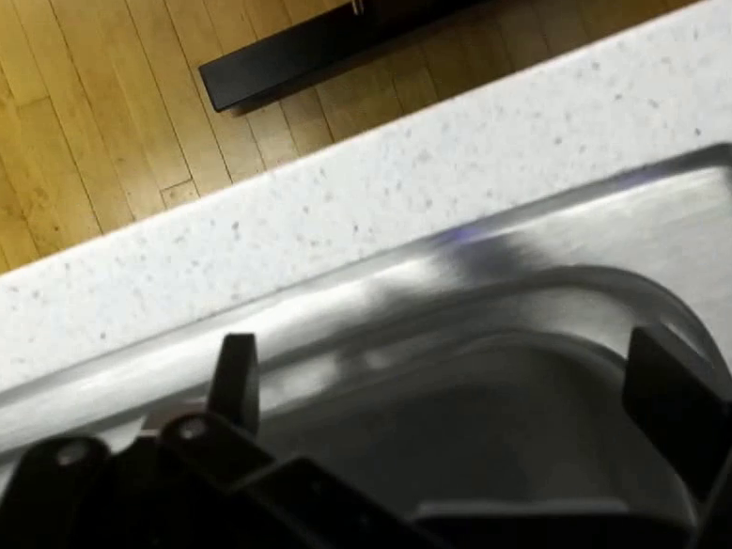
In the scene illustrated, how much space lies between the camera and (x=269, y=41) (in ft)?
3.266

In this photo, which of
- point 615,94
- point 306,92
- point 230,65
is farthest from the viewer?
point 306,92

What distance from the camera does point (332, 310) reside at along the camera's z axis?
0.765ft

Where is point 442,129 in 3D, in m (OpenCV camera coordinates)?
(0.025, -0.048, 0.228)

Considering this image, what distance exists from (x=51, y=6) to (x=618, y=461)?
1150mm

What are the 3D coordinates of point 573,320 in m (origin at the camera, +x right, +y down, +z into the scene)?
(0.068, 0.015, 0.234)

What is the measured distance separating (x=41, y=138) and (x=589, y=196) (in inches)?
42.96

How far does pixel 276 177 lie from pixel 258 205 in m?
0.011

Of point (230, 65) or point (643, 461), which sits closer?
point (643, 461)

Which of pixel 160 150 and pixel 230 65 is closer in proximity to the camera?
pixel 230 65

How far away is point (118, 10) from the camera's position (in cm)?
108.1

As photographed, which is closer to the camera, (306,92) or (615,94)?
(615,94)

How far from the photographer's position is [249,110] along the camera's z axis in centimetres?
108.5

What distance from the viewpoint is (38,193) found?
1117mm

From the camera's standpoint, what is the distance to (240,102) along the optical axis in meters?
1.021

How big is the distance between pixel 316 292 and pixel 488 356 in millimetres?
63

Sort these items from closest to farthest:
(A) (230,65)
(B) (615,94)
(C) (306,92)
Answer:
(B) (615,94)
(A) (230,65)
(C) (306,92)

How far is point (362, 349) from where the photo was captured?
0.236m

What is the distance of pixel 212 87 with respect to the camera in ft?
3.298

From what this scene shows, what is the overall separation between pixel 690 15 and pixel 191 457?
8.06 inches

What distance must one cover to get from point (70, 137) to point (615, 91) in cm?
106.3

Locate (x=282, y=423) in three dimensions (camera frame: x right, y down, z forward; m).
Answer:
(-0.030, 0.053, 0.242)

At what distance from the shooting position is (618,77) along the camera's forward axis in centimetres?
22.4
